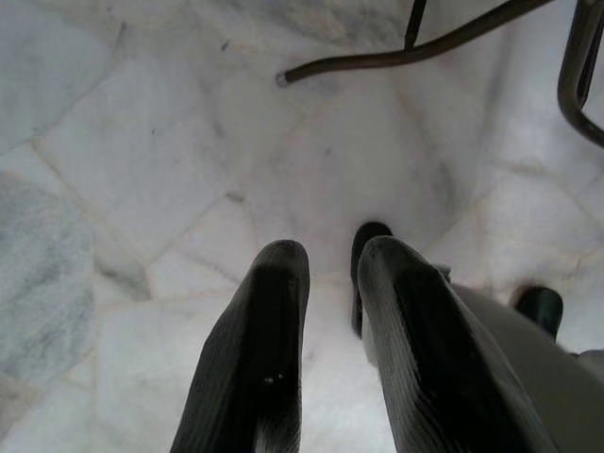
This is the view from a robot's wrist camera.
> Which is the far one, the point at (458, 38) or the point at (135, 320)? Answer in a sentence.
From the camera's viewpoint, the farther of the point at (458, 38) and the point at (135, 320) is the point at (135, 320).
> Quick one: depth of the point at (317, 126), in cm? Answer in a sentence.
The estimated depth of the point at (317, 126) from the camera is 67 centimetres.
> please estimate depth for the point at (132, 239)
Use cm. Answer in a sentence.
From the lens, the point at (132, 239) is about 68 centimetres away.
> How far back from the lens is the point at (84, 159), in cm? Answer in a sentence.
The point at (84, 159) sits 69 centimetres from the camera.
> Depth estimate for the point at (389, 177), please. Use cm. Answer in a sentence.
From where the picture was taken, the point at (389, 177) is about 67 centimetres away.
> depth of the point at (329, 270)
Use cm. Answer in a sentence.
The image puts the point at (329, 270) at a depth of 66 centimetres.
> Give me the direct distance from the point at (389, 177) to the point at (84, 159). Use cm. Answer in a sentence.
The point at (389, 177) and the point at (84, 159) are 55 centimetres apart.
